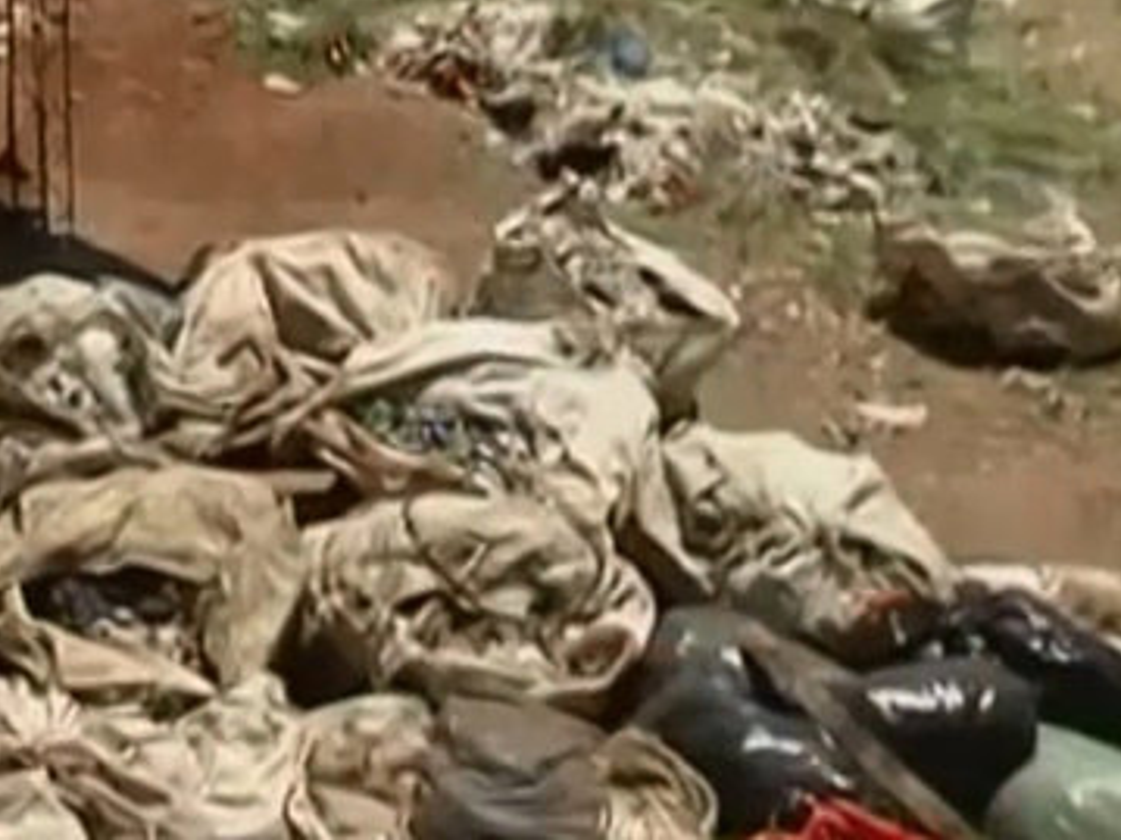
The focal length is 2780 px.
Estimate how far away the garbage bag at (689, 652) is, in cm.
432.8
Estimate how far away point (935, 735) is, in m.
4.129
